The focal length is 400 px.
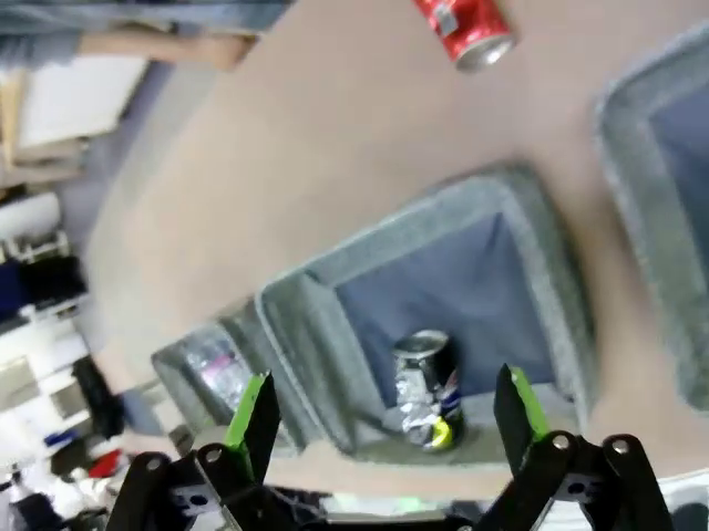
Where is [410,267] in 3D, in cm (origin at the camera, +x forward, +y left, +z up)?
(38.0, -5.5, 0.9)

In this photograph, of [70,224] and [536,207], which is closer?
[536,207]

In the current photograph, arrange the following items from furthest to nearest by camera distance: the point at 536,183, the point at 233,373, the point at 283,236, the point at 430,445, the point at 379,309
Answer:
the point at 233,373
the point at 283,236
the point at 379,309
the point at 430,445
the point at 536,183

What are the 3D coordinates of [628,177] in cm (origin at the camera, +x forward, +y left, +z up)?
(21.6, -18.0, 6.5)

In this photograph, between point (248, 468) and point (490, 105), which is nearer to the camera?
point (248, 468)

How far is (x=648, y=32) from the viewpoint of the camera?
0.638 feet

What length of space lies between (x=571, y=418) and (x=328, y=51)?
0.410m

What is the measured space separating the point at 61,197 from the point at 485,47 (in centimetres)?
514.3

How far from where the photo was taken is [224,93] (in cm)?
46.3

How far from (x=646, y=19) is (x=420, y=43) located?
19.2 centimetres

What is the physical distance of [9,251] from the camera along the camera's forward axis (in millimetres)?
3372

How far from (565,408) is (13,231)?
493.6 cm

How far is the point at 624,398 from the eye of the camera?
29.2cm

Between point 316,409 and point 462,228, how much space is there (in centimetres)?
24.2

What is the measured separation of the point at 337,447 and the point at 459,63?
0.393 metres

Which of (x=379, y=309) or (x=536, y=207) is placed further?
(x=379, y=309)

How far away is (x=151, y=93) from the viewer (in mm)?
2150

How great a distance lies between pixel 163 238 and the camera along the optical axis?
661 millimetres

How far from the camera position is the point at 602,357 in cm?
29.6

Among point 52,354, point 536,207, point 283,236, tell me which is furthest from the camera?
point 52,354

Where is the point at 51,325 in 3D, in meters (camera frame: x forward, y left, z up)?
(4.473, 4.122, -0.675)

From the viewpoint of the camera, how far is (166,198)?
0.616 meters

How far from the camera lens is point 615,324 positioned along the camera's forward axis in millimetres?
282
